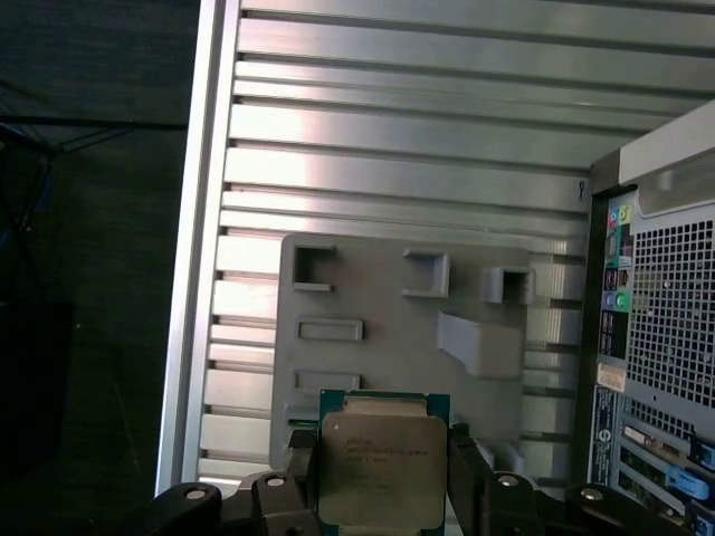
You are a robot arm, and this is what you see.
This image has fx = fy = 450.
the grey fixture plate at (392, 324) range from camera: 38.8 cm
distance from the grey fixture plate at (392, 324) to the cpu at (381, 460): 24.1 cm
the cpu at (381, 460) distance from lens: 14.9 cm
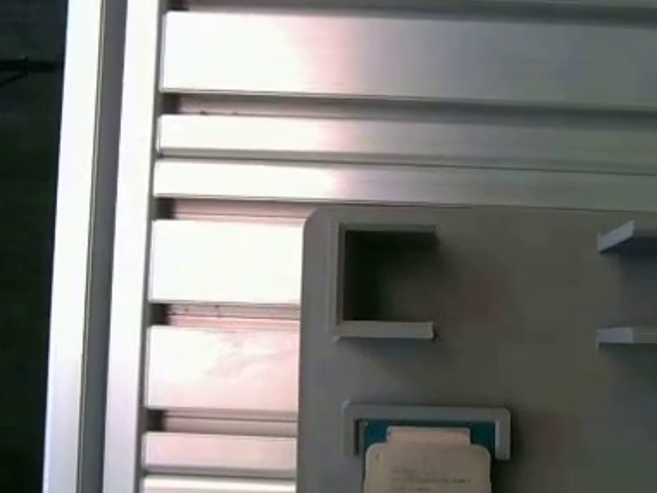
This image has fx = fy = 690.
the spot at pixel (504, 23) range from camera: 26.1 cm
distance from the spot at pixel (581, 464) to the spot at pixel (42, 274): 109.8 cm
the spot at pixel (506, 142) distance from lens: 25.6 cm
